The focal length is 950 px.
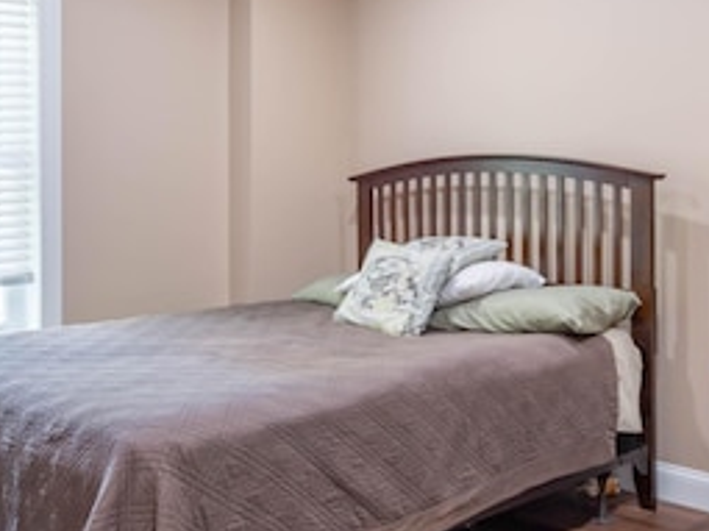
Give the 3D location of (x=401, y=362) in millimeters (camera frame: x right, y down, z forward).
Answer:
(151, 290, 2940)

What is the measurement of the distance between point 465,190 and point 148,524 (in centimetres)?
244

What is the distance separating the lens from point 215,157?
4.64m

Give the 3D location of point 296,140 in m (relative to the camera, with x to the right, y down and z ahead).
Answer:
(-0.28, -0.63, 4.70)

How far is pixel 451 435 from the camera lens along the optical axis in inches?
111

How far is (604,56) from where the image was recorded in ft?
12.3

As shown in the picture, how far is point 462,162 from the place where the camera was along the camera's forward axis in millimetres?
4223

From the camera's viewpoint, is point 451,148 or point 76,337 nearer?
point 76,337

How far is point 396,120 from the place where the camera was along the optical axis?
4.67 meters

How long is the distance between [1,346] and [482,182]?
81.4 inches

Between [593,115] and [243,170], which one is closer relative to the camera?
[593,115]

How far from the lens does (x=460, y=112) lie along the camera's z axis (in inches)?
171

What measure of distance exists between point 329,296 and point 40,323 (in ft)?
3.99

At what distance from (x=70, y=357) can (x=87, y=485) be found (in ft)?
2.78

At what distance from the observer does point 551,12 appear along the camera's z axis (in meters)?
3.93

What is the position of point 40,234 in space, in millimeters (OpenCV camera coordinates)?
(-1308, -141, 4098)

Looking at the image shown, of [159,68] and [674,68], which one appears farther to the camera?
[159,68]

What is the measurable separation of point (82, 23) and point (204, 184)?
937 mm

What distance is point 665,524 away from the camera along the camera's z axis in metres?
3.44

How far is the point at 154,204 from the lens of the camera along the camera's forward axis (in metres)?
4.44

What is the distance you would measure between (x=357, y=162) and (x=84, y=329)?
1.83 meters
